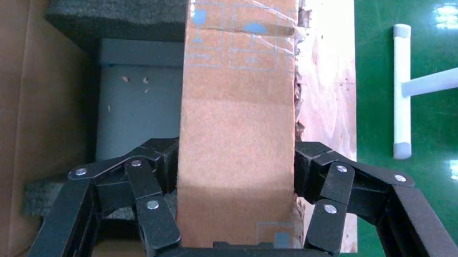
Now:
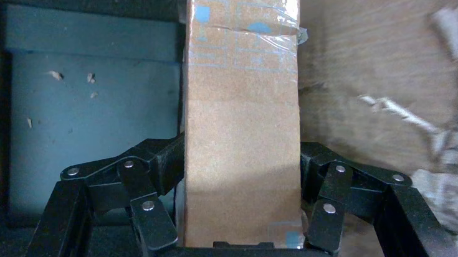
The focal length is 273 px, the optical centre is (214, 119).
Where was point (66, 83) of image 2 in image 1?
[131, 83]
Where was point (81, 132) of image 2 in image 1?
[139, 115]
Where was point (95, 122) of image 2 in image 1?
[148, 108]
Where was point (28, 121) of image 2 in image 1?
[108, 106]
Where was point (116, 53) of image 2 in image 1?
[161, 64]
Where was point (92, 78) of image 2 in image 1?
[146, 80]
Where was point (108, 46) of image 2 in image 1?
[157, 59]
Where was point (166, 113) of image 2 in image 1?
hidden
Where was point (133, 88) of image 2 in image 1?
[172, 86]
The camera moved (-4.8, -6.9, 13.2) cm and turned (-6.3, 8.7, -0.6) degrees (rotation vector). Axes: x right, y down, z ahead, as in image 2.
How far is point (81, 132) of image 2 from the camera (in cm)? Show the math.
Same point in image 1: (139, 115)
Lens distortion: small
With the camera's turn undone = (139, 115) rotated by (6.3, -8.7, 0.6) degrees = (91, 83)
Shift in y = 83 - 132 = -49 px
Pixels from centre = 83 - 119 = -36 px
Depth = (focal length * move down - pixels from centre * move ahead) / shift = (273 * (-6.9) - (-36) * 13.2) / (-49) = (-1883.7 - (-475.2)) / (-49) = -1408.5 / (-49) = 28.7 cm
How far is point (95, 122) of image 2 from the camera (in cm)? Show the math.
Same point in image 1: (148, 108)
Lens distortion: small
With the camera's turn undone = (148, 108) rotated by (6.3, -8.7, 0.6) degrees = (101, 75)
Shift in y = 75 - 122 = -47 px
Pixels from centre = 75 - 119 = -44 px
Depth = (focal length * move down - pixels from centre * move ahead) / shift = (273 * (-6.9) - (-44) * 13.2) / (-47) = (-1883.7 - (-580.8)) / (-47) = -1302.9 / (-47) = 27.7 cm
